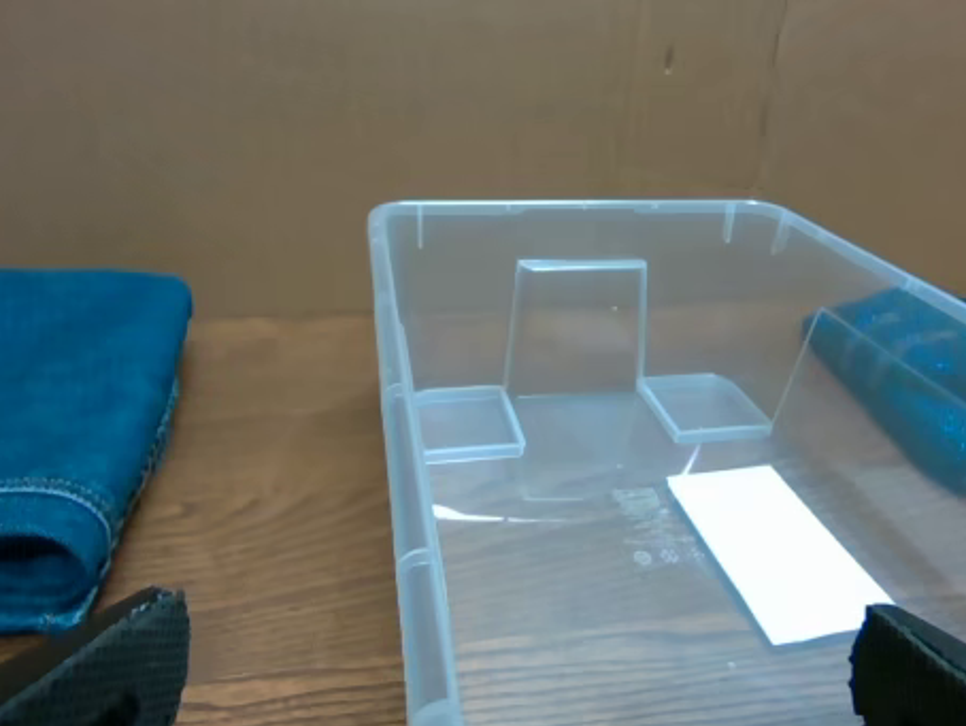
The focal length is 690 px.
In a Ken Burns effect going from the denim at x=7, y=369 to the white label at x=805, y=586, does the view drift right or left?
Answer:
right
Going from the bottom of the image toward the top, which do you get to later: the denim at x=7, y=369 or the white label at x=805, y=586?
Answer:
the denim
Zoomed in at the bottom of this image and scrolling up, which of the denim at x=7, y=369 or the white label at x=805, y=586 comes into view first?
Answer:
the white label
Should a hand pushing the white label at x=805, y=586 toward the gripper rest on its right side, camera's view?
Answer:
yes
